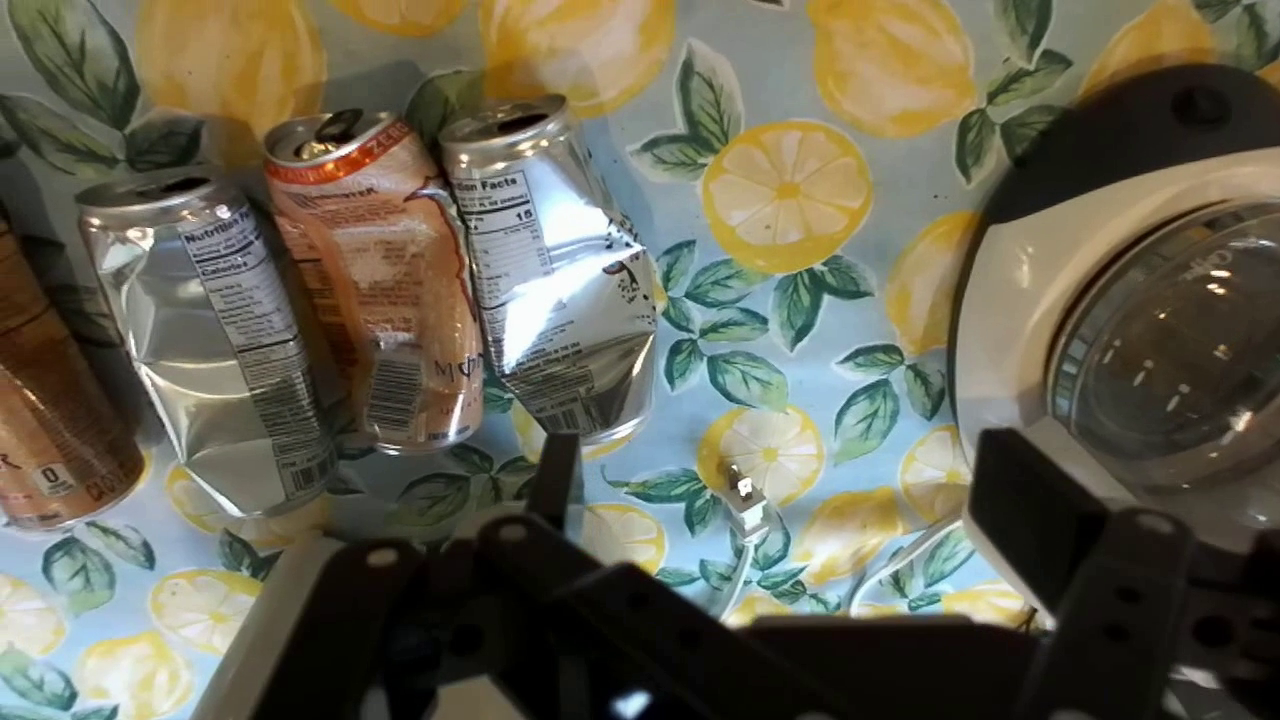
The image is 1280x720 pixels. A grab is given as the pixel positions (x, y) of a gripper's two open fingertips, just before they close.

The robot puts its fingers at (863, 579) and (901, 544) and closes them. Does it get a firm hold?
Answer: No

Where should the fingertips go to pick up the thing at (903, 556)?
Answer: [[883, 524], [918, 563]]

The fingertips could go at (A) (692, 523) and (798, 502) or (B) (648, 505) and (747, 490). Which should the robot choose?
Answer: A

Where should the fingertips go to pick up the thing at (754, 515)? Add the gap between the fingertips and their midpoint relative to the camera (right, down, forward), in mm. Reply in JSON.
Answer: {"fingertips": [[697, 526], [794, 510]], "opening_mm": 59, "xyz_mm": [61, 93, 444]}

